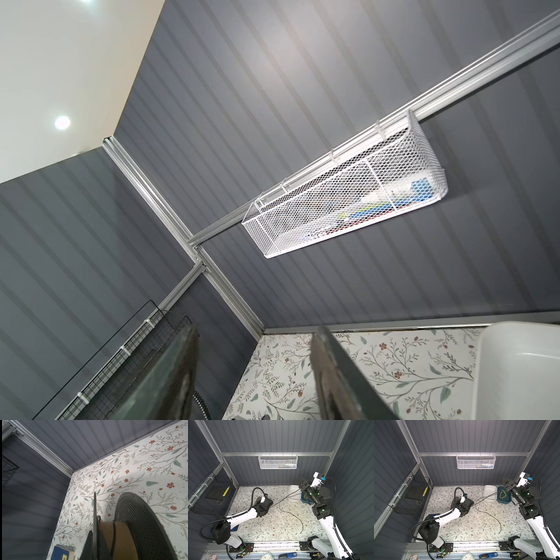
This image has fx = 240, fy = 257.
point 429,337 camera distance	0.593 metres
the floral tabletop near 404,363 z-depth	0.576 metres
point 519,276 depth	0.512 metres
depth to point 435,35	0.374 metres
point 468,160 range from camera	0.443 metres
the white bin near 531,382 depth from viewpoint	0.440 metres
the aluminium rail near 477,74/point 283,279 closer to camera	the aluminium rail near 477,74
